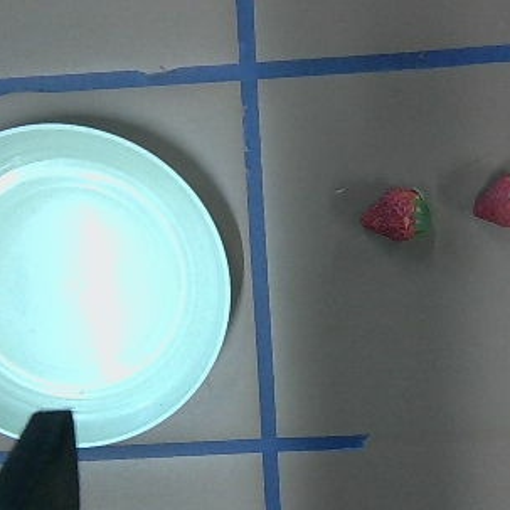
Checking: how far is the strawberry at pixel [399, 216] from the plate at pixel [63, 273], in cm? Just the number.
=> 20.3
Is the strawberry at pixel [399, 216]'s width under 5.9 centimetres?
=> Yes
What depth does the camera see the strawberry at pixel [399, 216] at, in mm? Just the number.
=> 442
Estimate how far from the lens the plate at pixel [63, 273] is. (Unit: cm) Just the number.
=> 47.6
